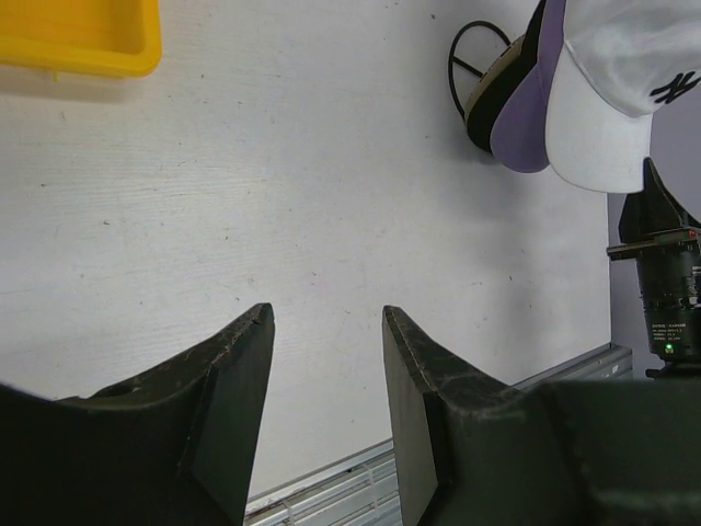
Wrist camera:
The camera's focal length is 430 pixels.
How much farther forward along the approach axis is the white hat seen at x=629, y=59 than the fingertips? ~28 cm
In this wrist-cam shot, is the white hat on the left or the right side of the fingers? right
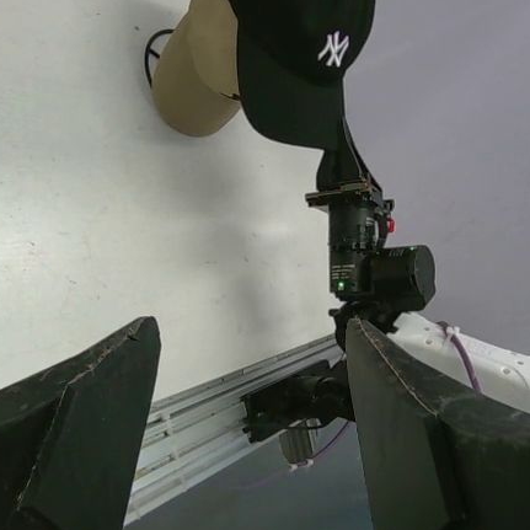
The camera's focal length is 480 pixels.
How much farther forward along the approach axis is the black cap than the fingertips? ~41 cm
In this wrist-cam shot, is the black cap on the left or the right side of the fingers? right
